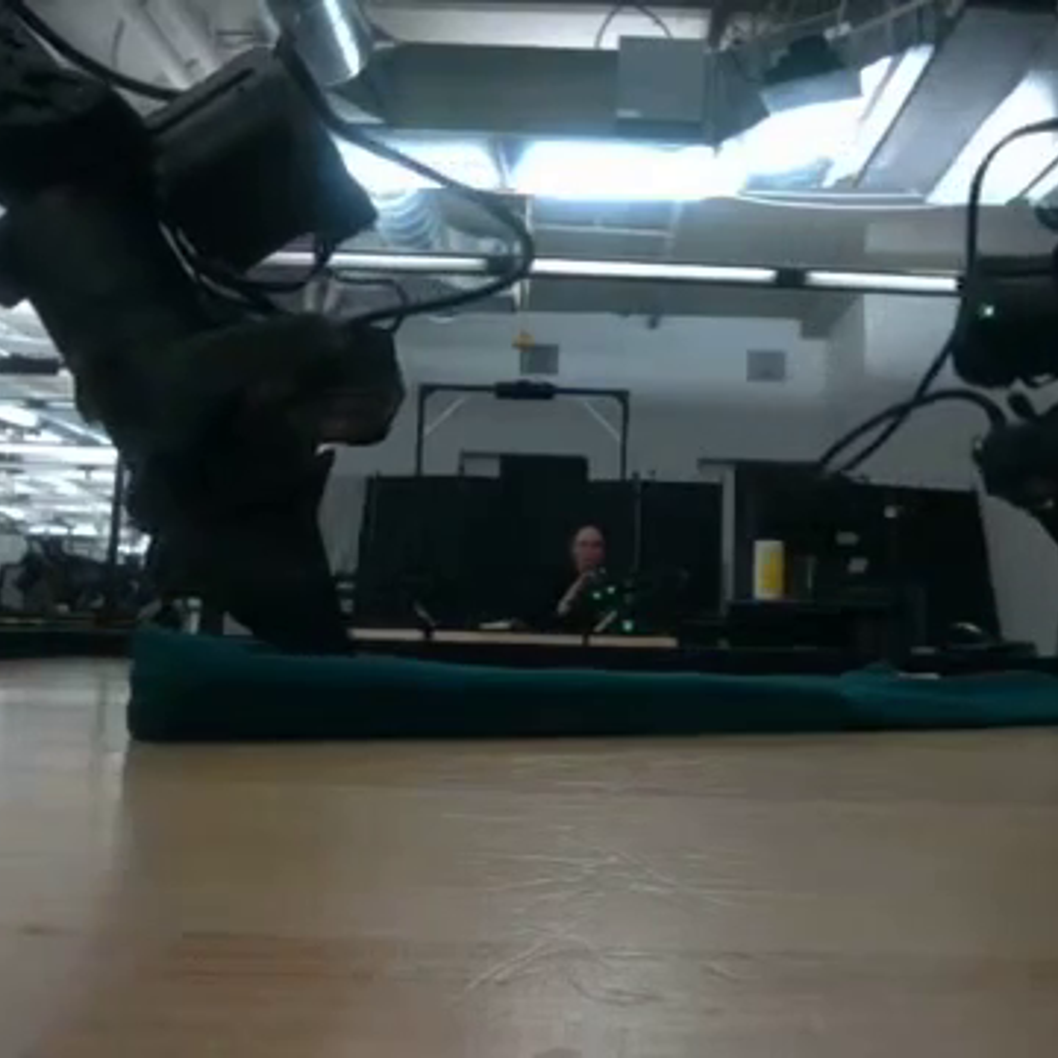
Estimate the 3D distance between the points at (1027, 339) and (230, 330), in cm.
42.8
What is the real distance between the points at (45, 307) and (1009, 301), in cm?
47.2
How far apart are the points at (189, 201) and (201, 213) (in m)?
0.005
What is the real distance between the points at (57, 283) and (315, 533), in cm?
12.8
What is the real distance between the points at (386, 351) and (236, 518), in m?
0.093
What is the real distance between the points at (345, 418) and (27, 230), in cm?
12.9
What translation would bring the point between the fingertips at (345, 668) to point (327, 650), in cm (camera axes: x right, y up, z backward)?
-0.5, 0.7, 0.6
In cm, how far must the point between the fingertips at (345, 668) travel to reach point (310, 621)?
2.3
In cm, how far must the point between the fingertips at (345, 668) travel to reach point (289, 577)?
4.0
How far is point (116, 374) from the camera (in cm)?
34.1
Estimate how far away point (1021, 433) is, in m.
0.462
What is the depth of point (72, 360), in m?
0.350
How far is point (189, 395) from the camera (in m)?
0.273
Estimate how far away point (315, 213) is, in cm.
37.1
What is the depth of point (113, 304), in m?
0.343
